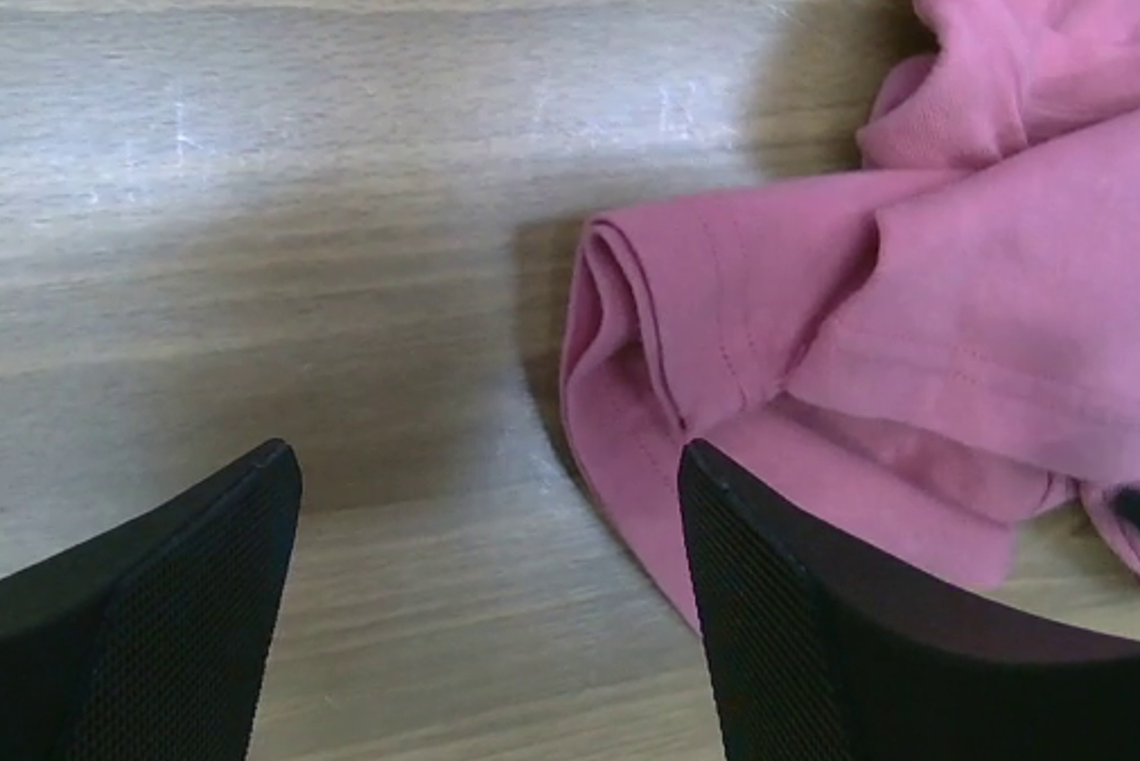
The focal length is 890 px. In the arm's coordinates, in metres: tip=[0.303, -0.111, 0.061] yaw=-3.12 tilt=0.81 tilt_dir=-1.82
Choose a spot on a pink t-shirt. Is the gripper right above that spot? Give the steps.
Pink t-shirt: pixel (944, 339)
Going straight down, the gripper lands at: (433, 413)
Error right in the picture ≈ 0.104 m
Error up in the picture ≈ 0.017 m
Picture right, in the arm's axes = (cos(yaw), sin(yaw)) = (cos(-3.12), sin(-3.12)) = (-1.000, -0.022)
Picture up, in the arm's axes = (-sin(yaw), cos(yaw)) = (0.022, -1.000)
Move = error right × picture right + error up × picture up = 0.104 × (-1.000, -0.022) + 0.017 × (0.022, -1.000) = (-0.104, -0.019) m
Goal = tip + move = (0.303, -0.111) + (-0.104, -0.019) = (0.199, -0.130) m
Distance to move = √((-0.104)² + (-0.019)²) = 0.106 m
Lined up (within 0.02 m)? 0.106 ≥ 0.02, so no
